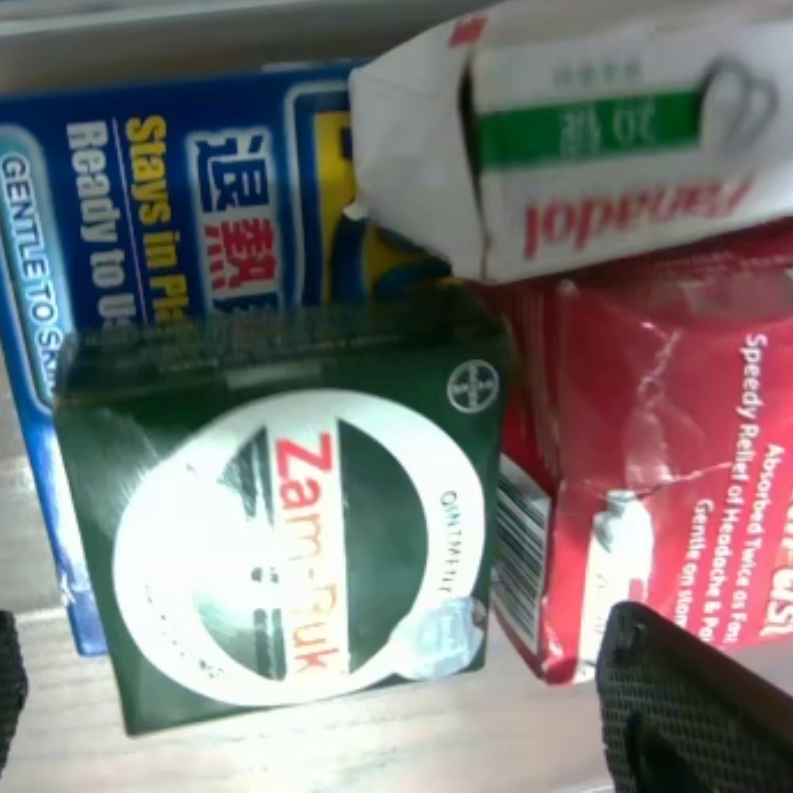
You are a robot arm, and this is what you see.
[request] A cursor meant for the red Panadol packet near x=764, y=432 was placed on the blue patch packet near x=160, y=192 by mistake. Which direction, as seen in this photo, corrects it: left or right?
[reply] right
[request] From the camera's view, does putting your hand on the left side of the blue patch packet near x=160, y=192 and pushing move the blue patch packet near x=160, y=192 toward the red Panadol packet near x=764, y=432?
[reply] yes
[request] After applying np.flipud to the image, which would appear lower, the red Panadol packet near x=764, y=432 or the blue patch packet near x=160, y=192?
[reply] the blue patch packet
